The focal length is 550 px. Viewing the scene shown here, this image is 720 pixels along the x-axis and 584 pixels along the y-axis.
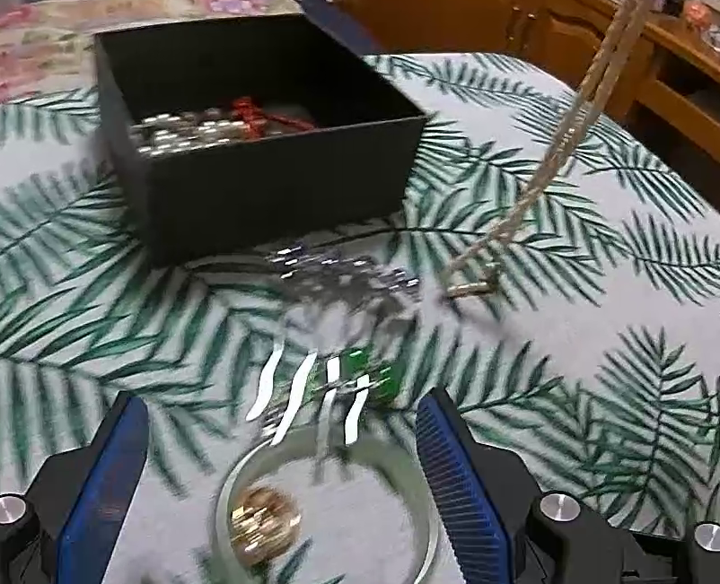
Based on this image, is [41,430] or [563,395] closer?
[41,430]

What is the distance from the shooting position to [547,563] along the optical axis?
7.3 centimetres

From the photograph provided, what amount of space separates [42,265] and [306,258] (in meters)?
0.116

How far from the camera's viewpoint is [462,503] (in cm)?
9.4

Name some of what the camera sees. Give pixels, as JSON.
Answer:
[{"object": "small gold ring", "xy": [263, 518]}, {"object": "pale green bangle", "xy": [330, 536]}, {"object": "pale bead necklace", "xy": [609, 74]}, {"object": "black box", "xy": [259, 136]}]

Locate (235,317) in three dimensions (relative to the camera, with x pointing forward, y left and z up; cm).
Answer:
(21.3, 4.8, -1.0)

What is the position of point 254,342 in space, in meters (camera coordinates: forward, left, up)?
(0.207, 0.040, -0.019)

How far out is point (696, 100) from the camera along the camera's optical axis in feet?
3.451

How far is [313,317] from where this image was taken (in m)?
0.221

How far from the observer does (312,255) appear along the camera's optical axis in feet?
0.802

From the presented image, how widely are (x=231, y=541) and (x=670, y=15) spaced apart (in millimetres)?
1627

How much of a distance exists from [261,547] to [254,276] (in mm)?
115

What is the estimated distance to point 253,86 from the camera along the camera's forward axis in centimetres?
31.0

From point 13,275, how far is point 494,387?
0.204m

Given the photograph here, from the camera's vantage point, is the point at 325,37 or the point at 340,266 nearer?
the point at 340,266

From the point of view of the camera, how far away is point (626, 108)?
1.180m

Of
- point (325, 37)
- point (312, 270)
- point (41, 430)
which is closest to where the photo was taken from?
point (41, 430)

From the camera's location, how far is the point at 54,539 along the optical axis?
68 mm
